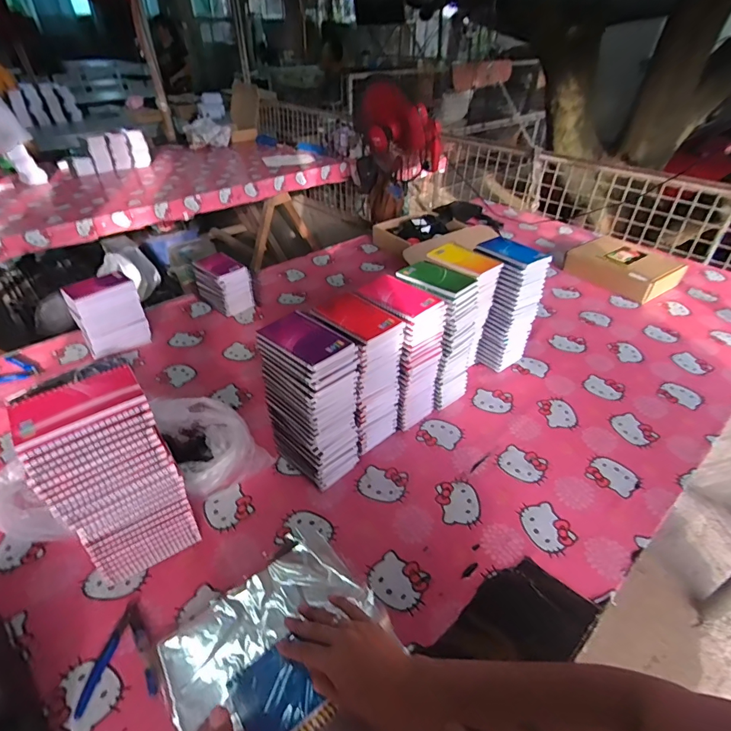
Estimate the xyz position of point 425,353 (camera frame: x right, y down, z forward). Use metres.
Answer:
(0.107, -0.022, 0.769)

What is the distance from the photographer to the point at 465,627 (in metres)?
0.585

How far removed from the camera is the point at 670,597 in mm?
1532

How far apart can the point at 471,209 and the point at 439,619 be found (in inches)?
64.82

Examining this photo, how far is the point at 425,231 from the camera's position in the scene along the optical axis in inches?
60.89

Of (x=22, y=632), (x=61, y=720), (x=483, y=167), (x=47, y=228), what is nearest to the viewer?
(x=61, y=720)

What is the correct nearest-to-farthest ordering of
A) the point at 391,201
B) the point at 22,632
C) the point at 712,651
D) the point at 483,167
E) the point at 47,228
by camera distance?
the point at 22,632
the point at 712,651
the point at 47,228
the point at 483,167
the point at 391,201

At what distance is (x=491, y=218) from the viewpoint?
6.031ft

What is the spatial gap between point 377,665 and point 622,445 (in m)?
0.659

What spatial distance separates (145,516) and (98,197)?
208.6 centimetres

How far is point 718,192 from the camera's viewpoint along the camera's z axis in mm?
1546

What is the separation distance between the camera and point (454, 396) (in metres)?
0.923

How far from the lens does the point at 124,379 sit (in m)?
0.537

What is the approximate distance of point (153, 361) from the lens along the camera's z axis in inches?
40.86

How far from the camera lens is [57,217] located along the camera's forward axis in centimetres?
189.8

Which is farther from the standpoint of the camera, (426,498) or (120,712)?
(426,498)

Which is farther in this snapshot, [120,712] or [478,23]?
[478,23]

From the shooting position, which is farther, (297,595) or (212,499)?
(212,499)

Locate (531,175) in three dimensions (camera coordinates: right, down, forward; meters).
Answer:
(0.749, -0.862, 1.931)

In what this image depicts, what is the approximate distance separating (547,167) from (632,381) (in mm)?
1251

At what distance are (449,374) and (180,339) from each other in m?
0.704

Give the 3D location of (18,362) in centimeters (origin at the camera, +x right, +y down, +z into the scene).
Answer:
(-84.9, -0.8, 104.5)

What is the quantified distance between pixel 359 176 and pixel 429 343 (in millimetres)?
2285
